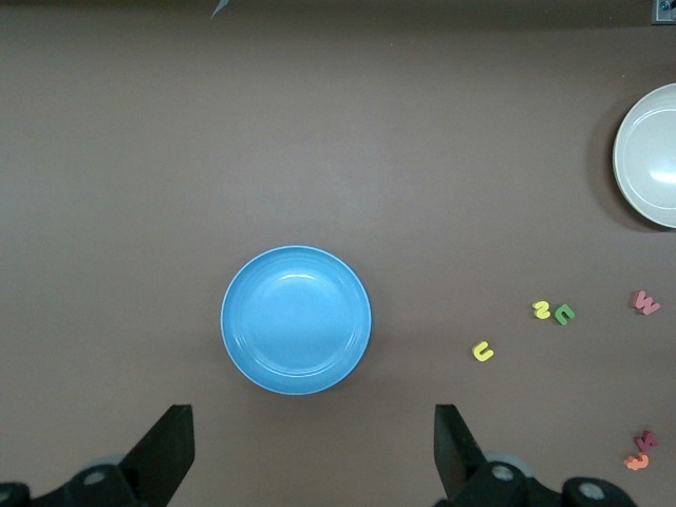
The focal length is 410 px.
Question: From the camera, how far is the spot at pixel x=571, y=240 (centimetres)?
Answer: 56.9 centimetres

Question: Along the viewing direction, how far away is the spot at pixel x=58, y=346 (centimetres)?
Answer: 55.2 centimetres

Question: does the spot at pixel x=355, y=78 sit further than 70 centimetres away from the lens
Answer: no

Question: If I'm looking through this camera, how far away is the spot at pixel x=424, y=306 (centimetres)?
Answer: 56.5 centimetres

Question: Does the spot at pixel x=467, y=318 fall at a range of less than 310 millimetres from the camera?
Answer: no

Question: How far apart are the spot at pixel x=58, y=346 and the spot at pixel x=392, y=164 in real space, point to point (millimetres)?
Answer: 518 millimetres

